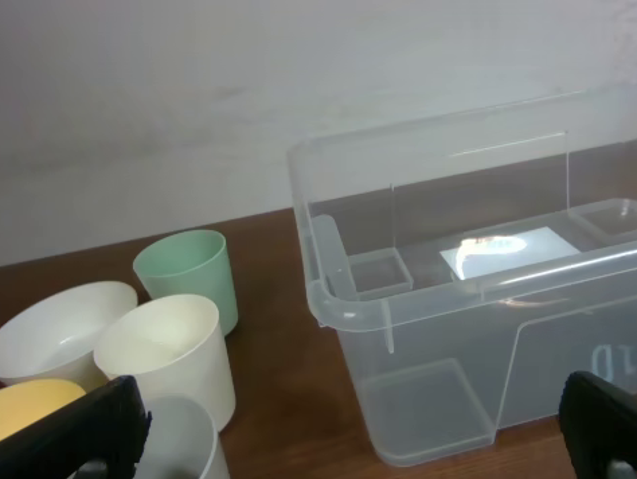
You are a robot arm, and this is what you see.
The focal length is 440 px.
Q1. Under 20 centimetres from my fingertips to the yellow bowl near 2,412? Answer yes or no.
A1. no

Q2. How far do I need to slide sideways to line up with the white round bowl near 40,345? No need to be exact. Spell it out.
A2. left twenty-nine centimetres

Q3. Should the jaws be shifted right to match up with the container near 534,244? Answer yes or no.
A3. yes

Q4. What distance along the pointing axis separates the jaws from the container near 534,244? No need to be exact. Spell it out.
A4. thirty-three centimetres

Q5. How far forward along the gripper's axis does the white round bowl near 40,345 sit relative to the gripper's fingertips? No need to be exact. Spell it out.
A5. twenty-four centimetres

